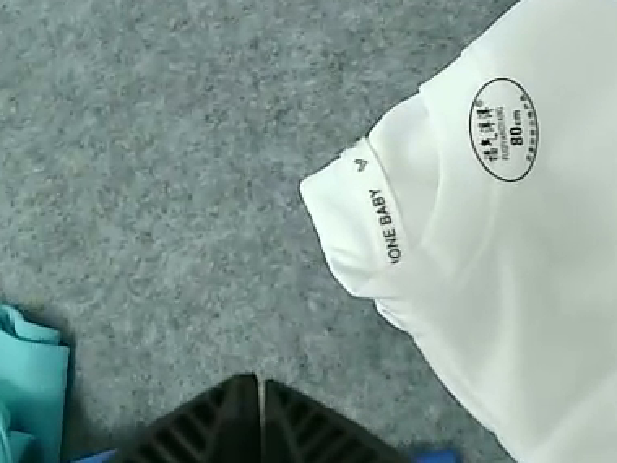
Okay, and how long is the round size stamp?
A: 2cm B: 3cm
B
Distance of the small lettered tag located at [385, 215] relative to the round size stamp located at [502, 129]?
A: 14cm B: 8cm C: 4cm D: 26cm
C
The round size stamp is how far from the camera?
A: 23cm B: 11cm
A
